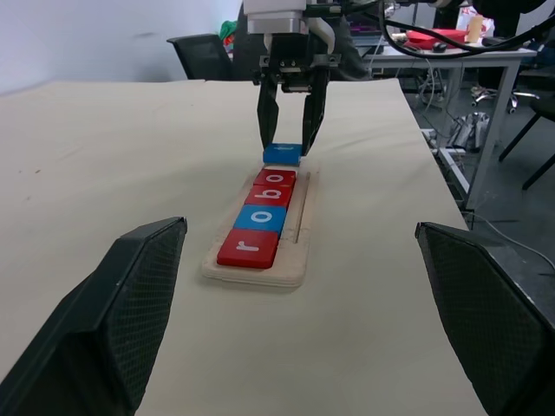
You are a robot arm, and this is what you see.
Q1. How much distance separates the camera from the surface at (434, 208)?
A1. 28.2 cm

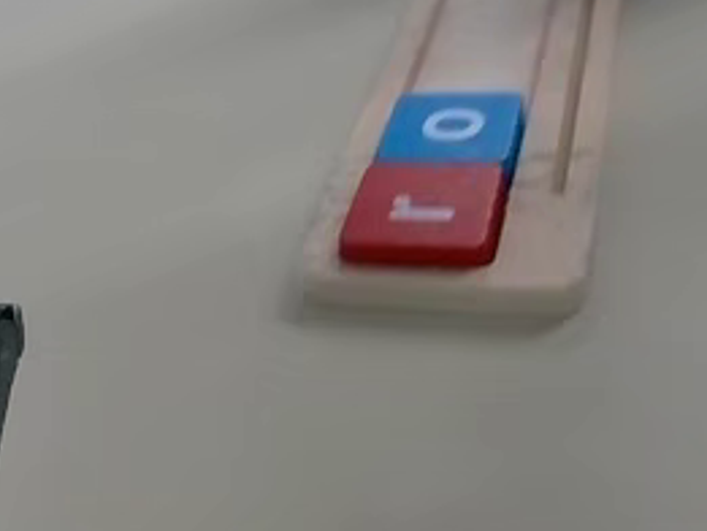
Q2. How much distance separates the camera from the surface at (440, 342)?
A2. 22.6 cm

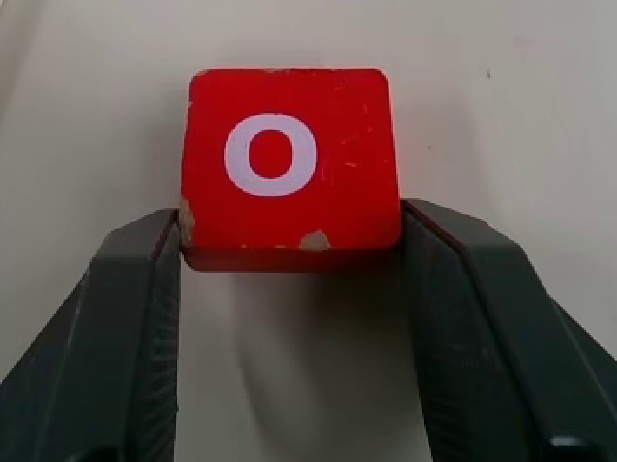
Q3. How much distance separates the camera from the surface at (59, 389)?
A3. 6.3 cm

